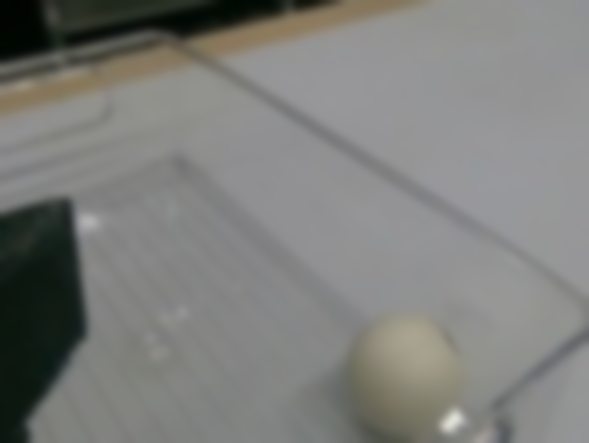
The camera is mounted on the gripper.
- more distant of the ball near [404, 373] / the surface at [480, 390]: the surface at [480, 390]
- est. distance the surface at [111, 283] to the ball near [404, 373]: 15.5 centimetres
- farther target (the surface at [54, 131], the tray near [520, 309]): the surface at [54, 131]
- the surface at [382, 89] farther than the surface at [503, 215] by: 12.3 centimetres
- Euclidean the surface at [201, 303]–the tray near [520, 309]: 14.5 centimetres
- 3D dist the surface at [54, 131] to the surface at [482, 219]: 26.1 centimetres
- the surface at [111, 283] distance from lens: 29.3 centimetres
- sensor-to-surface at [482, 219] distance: 32.5 centimetres
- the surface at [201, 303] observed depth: 28.1 centimetres
